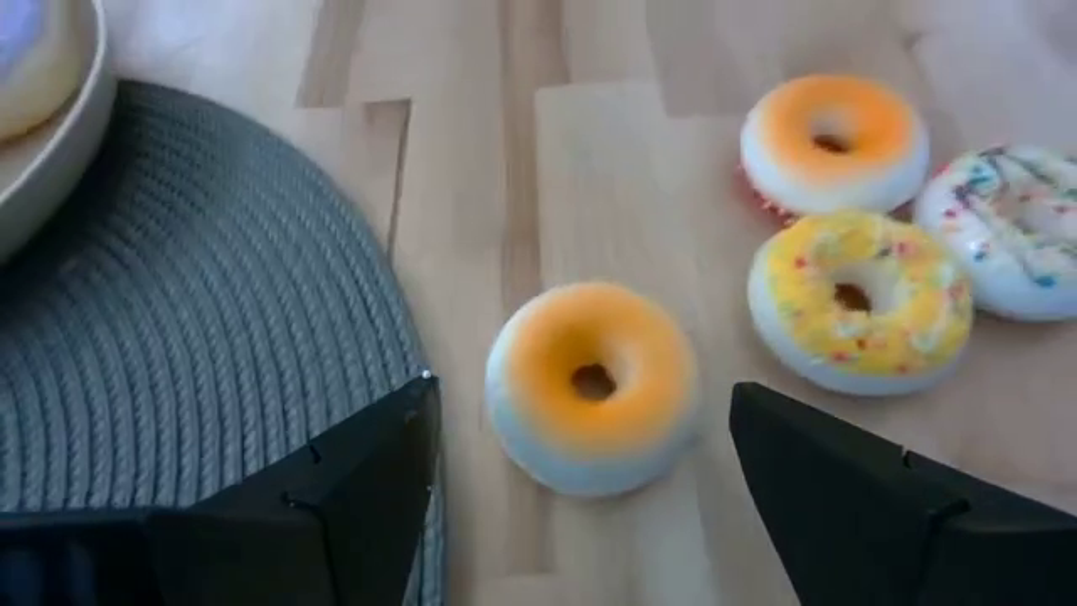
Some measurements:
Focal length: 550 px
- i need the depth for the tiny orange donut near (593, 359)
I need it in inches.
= 5.0
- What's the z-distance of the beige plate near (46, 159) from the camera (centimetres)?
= 14.9
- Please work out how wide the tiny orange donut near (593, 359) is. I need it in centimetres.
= 4.5
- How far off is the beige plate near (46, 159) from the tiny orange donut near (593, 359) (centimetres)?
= 16.0
